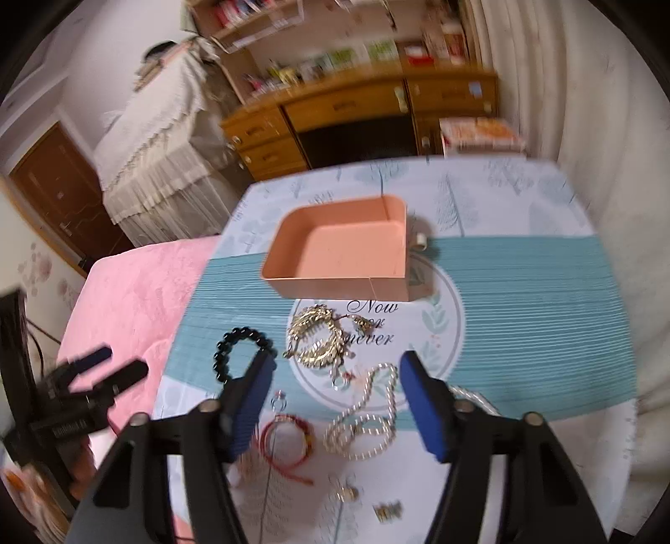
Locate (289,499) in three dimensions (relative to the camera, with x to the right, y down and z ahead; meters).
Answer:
(-0.049, 0.218, 0.196)

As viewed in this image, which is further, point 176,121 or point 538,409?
point 176,121

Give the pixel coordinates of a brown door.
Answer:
(55, 188)

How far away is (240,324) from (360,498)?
0.27m

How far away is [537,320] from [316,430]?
262 millimetres

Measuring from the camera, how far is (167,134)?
0.96 m

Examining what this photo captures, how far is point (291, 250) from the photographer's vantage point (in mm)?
363

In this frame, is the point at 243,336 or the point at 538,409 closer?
the point at 538,409

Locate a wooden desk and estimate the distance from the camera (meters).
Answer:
(356, 113), 0.820 meters

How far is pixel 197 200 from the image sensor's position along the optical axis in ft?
4.17

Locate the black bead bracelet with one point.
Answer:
[239,347]

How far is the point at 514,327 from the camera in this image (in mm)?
220

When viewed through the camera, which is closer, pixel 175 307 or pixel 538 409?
pixel 538 409

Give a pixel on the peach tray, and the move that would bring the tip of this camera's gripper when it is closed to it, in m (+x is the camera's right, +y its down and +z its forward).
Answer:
(339, 251), offset (0.004, -0.087, 0.218)

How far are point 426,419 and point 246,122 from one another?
4.024 feet

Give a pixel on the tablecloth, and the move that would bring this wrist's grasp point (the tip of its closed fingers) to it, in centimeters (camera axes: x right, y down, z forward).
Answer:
(524,293), offset (21.1, -3.1, 10.3)

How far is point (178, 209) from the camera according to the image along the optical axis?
1.32 meters

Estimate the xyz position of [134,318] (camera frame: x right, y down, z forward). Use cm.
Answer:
(-68.4, 10.0, 67.0)

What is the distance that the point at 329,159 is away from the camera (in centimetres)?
119.6

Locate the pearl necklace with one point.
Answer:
(364, 419)

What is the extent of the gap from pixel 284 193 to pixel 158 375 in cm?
54.1

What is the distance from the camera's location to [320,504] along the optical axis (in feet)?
0.61

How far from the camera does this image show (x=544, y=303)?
217 mm
